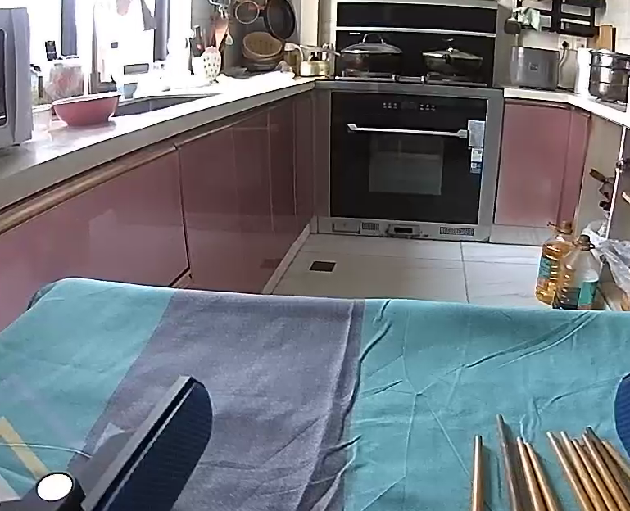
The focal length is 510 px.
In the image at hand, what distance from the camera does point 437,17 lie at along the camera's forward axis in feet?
8.146

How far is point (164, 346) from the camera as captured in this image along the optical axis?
1.266 ft

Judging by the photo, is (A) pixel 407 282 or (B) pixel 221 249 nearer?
(B) pixel 221 249

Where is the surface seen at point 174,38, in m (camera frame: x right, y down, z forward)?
(-0.718, -1.025, 2.214)

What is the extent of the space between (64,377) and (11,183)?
0.419 metres

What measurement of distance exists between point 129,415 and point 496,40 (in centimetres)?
278.2

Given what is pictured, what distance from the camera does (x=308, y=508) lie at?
0.245m

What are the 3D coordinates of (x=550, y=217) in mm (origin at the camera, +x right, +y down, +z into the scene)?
(1191, -192, 2363)

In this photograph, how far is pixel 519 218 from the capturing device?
2407 millimetres

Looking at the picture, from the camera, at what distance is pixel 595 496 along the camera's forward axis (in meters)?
0.224

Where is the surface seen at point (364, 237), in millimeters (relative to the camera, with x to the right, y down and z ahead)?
(259, -92, 2610)

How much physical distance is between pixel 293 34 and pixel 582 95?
65.61 inches

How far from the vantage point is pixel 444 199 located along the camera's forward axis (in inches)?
96.89

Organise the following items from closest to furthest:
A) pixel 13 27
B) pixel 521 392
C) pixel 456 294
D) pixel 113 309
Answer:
1. pixel 521 392
2. pixel 113 309
3. pixel 13 27
4. pixel 456 294

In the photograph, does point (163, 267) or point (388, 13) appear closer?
point (163, 267)

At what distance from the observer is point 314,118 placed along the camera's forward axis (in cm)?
242.4

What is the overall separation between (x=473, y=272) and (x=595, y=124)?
85.5 centimetres

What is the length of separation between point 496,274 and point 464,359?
1.926m

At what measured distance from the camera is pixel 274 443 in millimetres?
293

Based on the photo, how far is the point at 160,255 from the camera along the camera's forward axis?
3.601ft

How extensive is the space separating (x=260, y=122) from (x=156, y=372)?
147.3 centimetres

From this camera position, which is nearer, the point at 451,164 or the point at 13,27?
the point at 13,27

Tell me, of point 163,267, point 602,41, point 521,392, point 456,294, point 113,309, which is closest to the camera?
point 521,392
